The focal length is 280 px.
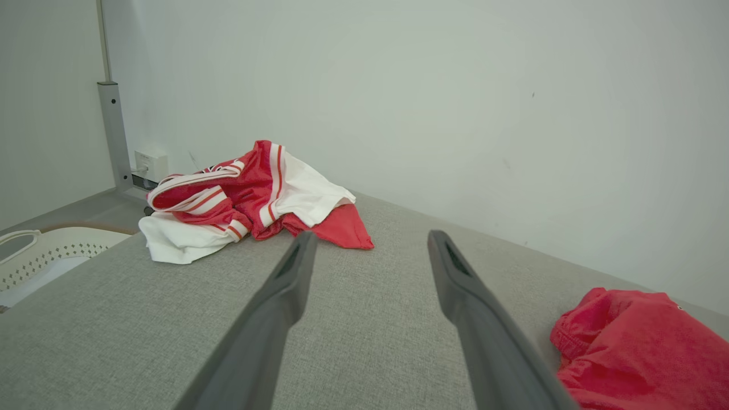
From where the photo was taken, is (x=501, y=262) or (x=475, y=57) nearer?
(x=501, y=262)

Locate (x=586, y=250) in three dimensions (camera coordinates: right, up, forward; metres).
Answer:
(0.555, -0.132, 0.686)

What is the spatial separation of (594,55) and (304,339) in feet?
2.36

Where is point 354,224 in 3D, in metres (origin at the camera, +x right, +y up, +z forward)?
(-0.010, -0.034, 0.354)

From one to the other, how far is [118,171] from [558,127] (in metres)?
1.14

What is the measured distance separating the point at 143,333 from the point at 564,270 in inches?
19.70

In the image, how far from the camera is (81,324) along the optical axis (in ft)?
0.63

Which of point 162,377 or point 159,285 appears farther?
point 159,285

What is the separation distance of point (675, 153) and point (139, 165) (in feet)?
4.61

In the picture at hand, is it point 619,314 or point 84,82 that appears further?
point 84,82

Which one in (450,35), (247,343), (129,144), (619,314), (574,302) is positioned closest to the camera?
(247,343)

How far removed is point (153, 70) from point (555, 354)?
1044 millimetres

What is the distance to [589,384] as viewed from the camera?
17.3 centimetres

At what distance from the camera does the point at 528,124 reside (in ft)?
2.02

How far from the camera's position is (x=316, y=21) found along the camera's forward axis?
0.63 meters

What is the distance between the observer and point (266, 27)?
661 millimetres

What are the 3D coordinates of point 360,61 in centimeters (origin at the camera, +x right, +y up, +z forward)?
(-0.5, 31.1, 64.5)

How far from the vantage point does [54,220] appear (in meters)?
0.66

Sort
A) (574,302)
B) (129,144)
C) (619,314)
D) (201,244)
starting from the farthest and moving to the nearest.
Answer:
(129,144) → (574,302) → (201,244) → (619,314)

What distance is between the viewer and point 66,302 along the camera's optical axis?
0.20 meters

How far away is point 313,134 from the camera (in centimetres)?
73.8

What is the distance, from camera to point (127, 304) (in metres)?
0.21

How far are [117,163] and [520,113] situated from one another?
1.04 m
